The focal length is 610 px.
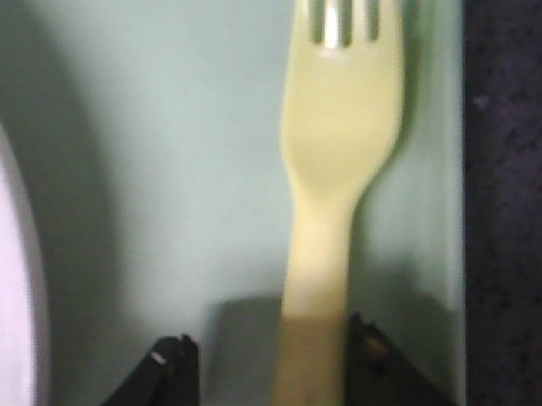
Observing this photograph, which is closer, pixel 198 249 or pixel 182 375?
pixel 182 375

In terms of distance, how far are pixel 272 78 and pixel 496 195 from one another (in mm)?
53

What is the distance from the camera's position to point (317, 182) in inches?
4.92

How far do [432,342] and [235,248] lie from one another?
0.149ft

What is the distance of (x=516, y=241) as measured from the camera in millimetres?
126

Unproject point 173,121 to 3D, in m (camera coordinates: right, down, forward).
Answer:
(-0.022, -0.018, 0.136)

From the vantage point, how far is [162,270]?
13.5 cm

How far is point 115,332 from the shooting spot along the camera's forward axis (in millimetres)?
137

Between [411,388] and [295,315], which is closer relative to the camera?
[411,388]

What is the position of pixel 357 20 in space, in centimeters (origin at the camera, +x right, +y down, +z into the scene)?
(1.8, -3.8, 12.6)

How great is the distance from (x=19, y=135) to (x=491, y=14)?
108mm

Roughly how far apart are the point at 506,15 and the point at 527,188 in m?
0.04

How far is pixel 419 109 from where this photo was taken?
0.13 m

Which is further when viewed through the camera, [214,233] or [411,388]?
[214,233]

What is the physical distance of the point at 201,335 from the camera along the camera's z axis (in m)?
0.13

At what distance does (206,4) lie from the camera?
0.447ft

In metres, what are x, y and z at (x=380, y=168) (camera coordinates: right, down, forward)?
(0.023, -0.007, 0.128)

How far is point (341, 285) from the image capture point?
0.12 meters

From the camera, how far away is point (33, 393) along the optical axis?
110 millimetres

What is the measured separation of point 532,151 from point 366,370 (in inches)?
2.38

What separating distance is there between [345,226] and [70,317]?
0.07 metres
